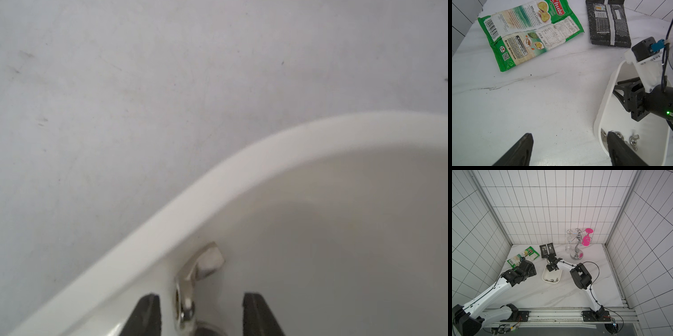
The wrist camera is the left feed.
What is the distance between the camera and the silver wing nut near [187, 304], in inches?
4.3 inches, roughly.

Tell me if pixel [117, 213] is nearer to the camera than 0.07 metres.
no

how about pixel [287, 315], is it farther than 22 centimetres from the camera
no

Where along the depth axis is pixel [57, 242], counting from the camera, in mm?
114 millimetres, roughly.

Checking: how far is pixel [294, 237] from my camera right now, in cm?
Roughly 11.5 centimetres.

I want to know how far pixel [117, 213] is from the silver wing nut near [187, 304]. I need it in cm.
Around 4.0 centimetres, point to point.

